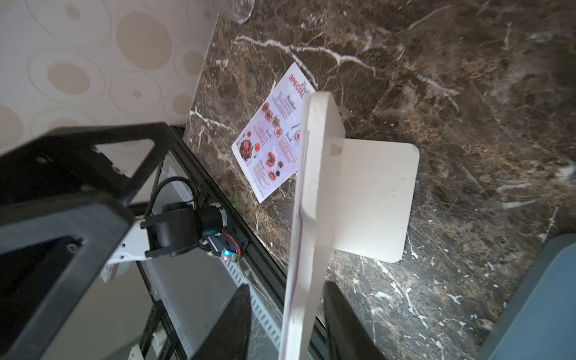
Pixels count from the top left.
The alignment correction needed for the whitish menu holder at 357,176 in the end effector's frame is 96 mm to the right and 36 mm down.
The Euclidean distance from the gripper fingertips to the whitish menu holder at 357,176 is 217 mm.
